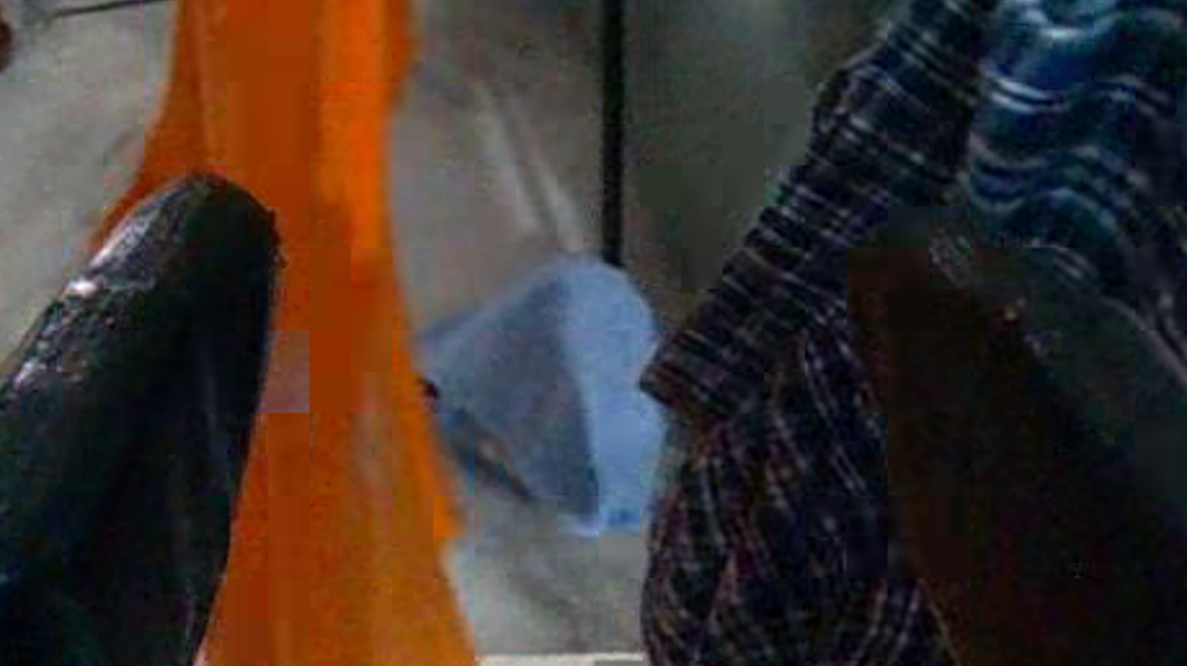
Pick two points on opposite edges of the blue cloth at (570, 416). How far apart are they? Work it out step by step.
Physical span ≈ 22.2 cm
Endpoints: (507, 290), (626, 528)
Span in pixels = sqrt((626 - 507)^2 + (528 - 290)^2) = 266 px
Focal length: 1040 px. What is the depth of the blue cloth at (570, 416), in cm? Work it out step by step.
Depth = focal length * physical span / span in pixels = 1040 * 22.2 / 266 = 86.8 cm
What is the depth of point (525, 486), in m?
0.848
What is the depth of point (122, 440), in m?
0.063
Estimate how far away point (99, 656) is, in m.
0.061
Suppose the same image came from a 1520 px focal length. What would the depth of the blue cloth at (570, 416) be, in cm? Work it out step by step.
Depth = focal length * physical span / span in pixels = 1520 * 22.2 / 266 = 126.9 cm
